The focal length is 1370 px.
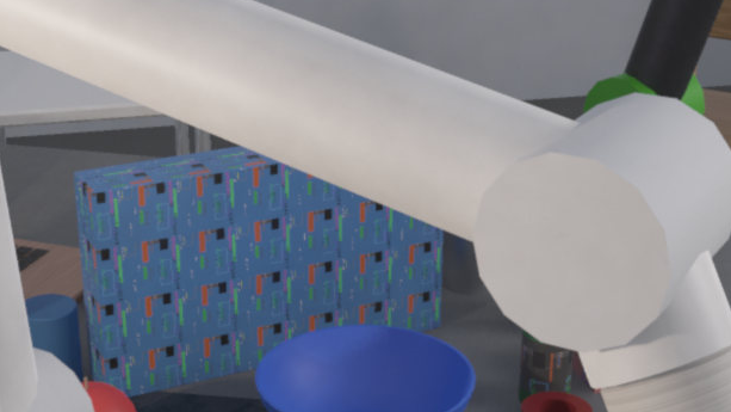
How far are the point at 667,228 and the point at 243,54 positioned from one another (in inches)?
8.53

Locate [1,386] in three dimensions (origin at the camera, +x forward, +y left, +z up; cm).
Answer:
(81.4, 21.8, -10.8)

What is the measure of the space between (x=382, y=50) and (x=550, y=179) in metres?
0.12

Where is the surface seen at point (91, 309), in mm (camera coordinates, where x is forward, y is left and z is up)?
(1159, 234, -88)

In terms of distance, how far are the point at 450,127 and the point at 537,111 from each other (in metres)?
0.04

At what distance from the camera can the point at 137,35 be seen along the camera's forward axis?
66.6cm

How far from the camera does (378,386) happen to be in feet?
3.81

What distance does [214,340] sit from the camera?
3.895 ft

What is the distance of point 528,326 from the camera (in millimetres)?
611

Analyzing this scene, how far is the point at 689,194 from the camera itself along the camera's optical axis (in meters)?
0.59

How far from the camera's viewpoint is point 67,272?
137.7cm

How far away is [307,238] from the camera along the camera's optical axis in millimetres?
1195

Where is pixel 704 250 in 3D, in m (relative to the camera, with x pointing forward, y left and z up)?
(0.609, -0.150, -0.020)

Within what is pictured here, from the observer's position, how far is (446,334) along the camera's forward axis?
1.28m

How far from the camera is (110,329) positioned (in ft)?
3.73
